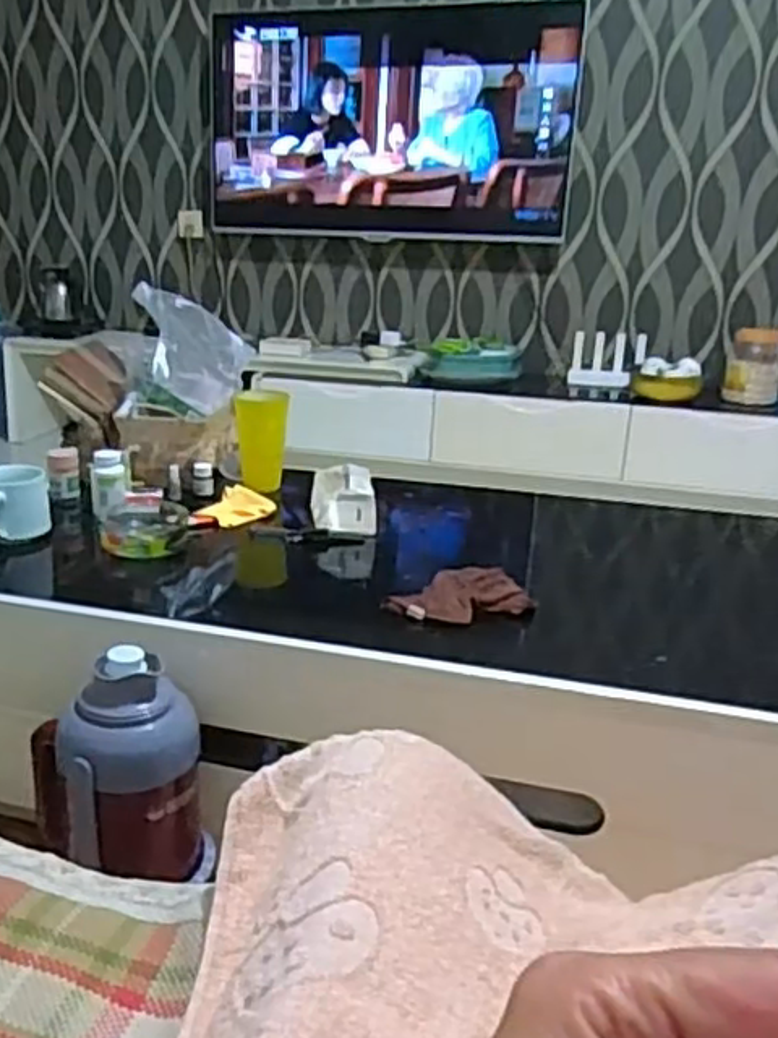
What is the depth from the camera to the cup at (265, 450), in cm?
160.0
